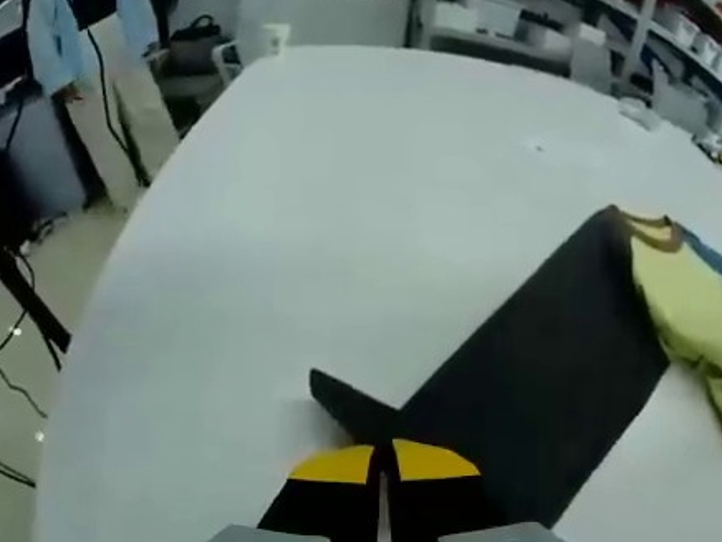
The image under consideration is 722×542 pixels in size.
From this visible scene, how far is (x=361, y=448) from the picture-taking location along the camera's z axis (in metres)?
0.102

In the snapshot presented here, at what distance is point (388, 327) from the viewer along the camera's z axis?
0.224m

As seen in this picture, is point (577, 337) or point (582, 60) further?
point (582, 60)

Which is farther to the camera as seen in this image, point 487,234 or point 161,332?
point 487,234

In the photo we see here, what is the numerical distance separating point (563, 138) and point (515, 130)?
98 millimetres

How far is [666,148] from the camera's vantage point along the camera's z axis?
24.47 inches

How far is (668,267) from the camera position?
27.6 cm

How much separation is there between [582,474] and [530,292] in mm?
131

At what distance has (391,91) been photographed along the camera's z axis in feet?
1.752

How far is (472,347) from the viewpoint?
195mm

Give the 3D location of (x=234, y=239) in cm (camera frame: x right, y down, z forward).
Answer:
(-10.3, -2.6, 27.3)

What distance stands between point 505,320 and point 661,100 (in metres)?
1.531

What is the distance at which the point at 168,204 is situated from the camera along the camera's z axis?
304 mm

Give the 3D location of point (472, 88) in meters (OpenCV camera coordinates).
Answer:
(0.214, -0.363, 0.605)

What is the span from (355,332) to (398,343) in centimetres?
2.8

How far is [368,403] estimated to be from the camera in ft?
0.500

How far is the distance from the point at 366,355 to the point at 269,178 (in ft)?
0.697

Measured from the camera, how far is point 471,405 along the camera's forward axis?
16.4cm

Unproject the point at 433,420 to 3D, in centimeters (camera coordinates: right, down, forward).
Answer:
(3.3, 7.0, 15.3)

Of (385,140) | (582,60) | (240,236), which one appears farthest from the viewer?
(582,60)

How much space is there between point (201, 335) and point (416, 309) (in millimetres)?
146

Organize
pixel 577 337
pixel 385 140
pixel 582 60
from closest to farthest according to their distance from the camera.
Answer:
pixel 577 337
pixel 385 140
pixel 582 60
